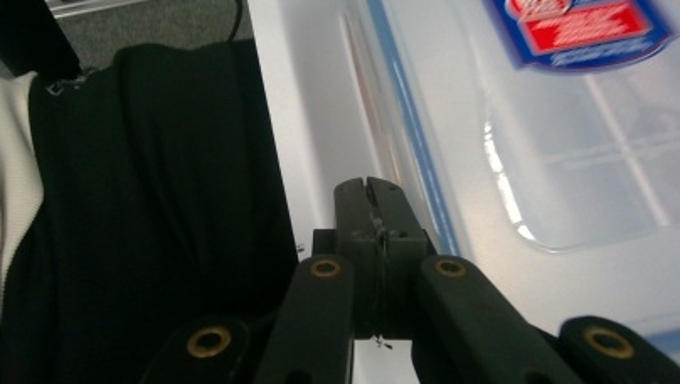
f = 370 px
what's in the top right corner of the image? It's a blue and red label with white text.
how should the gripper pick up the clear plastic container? Grip it gently by the rim so the thin plastic doesn't flex or crack.
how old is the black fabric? Can't tell from a photo.
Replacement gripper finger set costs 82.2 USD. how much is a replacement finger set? A replacement gripper finger set costs 82.2 USD.
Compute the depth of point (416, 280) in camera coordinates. 7.3 cm
